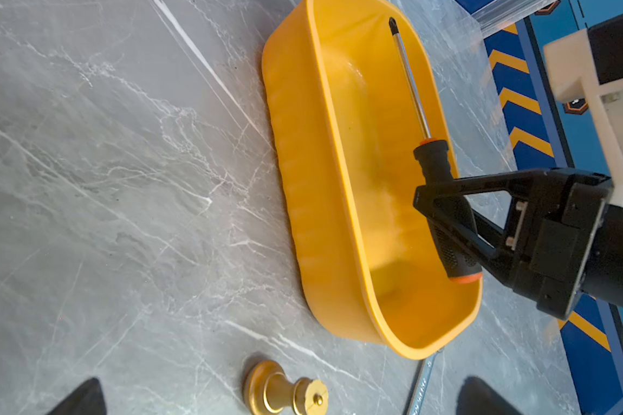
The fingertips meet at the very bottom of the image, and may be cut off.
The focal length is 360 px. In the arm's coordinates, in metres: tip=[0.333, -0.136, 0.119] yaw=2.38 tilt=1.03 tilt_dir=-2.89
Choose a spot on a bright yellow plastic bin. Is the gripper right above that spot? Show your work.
Bright yellow plastic bin: pixel (312, 155)
Spot straight below the gripper: (132, 375)
Offset right in the image ≈ 0.079 m
Offset up in the image ≈ 0.113 m
Image right, in the arm's axes = (cos(yaw), sin(yaw)) = (cos(2.38), sin(2.38)) = (-0.724, 0.690)
Image up, in the arm's axes = (-sin(yaw), cos(yaw)) = (-0.690, -0.724)
Move = offset right * image right + offset up * image up = 0.079 * (-0.724, 0.690) + 0.113 * (-0.690, -0.724) = (-0.135, -0.027) m
New position = tip + move = (0.333, -0.136) + (-0.135, -0.027) = (0.198, -0.163) m
Length of the move = sqrt((-0.135)^2 + (-0.027)^2) = 0.138 m
Lined up (within 0.02 m)? 0.138 >= 0.02, so no
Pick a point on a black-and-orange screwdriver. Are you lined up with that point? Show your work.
Black-and-orange screwdriver: pixel (430, 155)
Spot straight below the gripper: (132, 375)
Offset right in the image ≈ 0.174 m
Offset up in the image ≈ 0.131 m
Image right, in the arm's axes = (cos(yaw), sin(yaw)) = (cos(2.38), sin(2.38)) = (-0.724, 0.690)
Image up, in the arm's axes = (-sin(yaw), cos(yaw)) = (-0.690, -0.724)
Move = offset right * image right + offset up * image up = 0.174 * (-0.724, 0.690) + 0.131 * (-0.690, -0.724) = (-0.216, 0.025) m
New position = tip + move = (0.333, -0.136) + (-0.216, 0.025) = (0.117, -0.111) m
Length of the move = sqrt((-0.216)^2 + 0.025^2) = 0.217 m
Lined up (within 0.02 m)? 0.217 >= 0.02, so no
